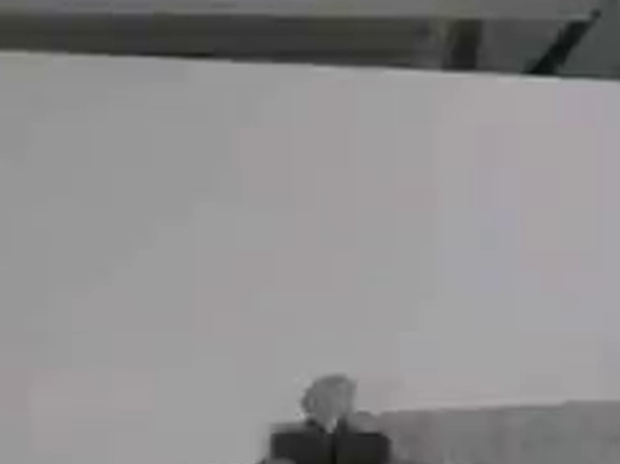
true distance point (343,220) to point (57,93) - 15.7 cm
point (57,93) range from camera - 38.5 cm
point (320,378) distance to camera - 24.6 cm
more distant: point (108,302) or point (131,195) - point (131,195)
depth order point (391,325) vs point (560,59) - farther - point (560,59)
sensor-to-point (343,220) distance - 31.8 cm
